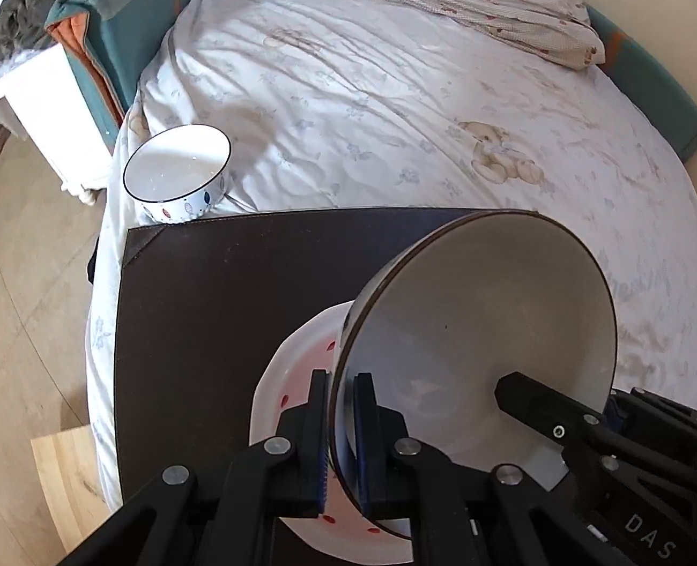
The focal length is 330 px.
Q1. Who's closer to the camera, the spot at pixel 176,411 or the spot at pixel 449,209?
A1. the spot at pixel 176,411

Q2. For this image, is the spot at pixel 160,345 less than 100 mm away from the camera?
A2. no

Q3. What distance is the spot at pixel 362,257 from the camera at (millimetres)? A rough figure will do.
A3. ~313 mm

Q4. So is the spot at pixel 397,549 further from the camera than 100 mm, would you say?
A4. yes

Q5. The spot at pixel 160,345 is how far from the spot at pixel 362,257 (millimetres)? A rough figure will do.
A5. ~202 mm

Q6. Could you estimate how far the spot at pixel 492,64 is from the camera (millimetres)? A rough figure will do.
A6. ~537 mm

